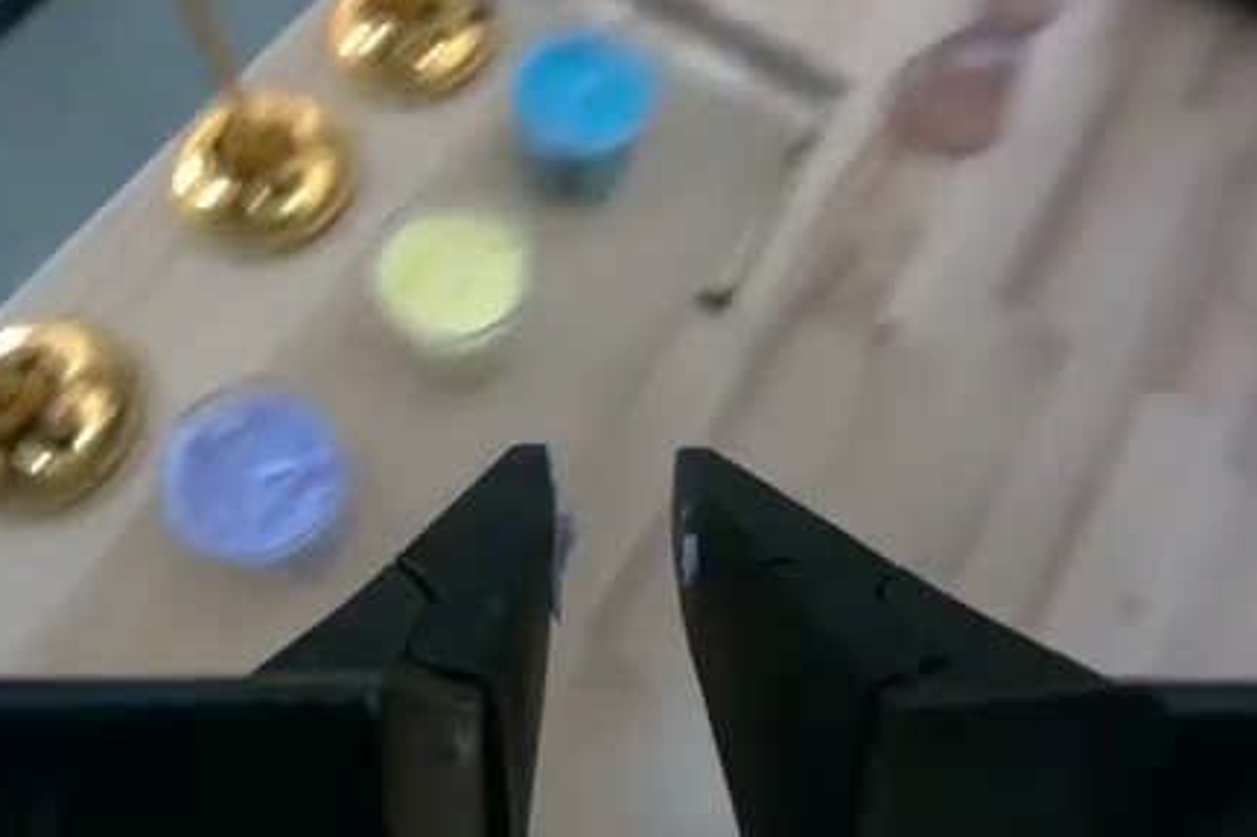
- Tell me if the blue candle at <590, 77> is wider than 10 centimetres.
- No.
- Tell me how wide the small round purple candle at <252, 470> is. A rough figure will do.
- 5 centimetres.
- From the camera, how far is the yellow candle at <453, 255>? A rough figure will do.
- 30 centimetres.
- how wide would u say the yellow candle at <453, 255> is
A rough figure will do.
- 5 centimetres.
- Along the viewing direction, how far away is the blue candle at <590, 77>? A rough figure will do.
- 33 centimetres.
